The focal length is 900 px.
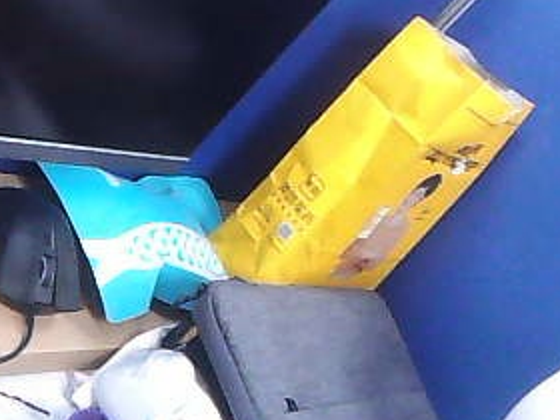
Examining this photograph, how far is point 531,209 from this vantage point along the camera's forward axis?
83.0 cm

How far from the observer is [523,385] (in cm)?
81.5

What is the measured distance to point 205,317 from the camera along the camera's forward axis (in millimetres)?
655

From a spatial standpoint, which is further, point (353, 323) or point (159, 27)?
point (353, 323)

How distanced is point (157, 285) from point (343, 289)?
19.6cm

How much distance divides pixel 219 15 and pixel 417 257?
0.45m

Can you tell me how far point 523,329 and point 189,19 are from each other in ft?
1.55

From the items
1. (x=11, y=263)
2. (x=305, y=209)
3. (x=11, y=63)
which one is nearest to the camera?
(x=11, y=63)

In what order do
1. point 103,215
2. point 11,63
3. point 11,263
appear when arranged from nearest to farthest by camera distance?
point 11,63, point 11,263, point 103,215

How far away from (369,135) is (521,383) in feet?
0.82

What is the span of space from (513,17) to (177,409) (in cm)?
49.5

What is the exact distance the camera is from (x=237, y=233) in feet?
2.71

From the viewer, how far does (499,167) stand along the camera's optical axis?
85.2cm

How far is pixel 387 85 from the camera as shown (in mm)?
758

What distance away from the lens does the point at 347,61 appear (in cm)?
85.8

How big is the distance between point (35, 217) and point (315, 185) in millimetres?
246

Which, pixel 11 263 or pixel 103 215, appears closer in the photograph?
pixel 11 263

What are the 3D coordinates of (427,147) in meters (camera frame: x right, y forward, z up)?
(0.117, 0.739, 0.051)

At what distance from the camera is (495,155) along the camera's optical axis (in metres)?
0.86

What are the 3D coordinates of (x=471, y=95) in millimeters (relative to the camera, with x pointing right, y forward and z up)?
(147, 718, 90)

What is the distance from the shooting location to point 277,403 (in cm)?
64.2

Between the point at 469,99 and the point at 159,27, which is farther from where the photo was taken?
the point at 469,99

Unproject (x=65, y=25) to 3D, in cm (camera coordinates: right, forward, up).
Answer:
(-10.4, 42.8, 9.0)
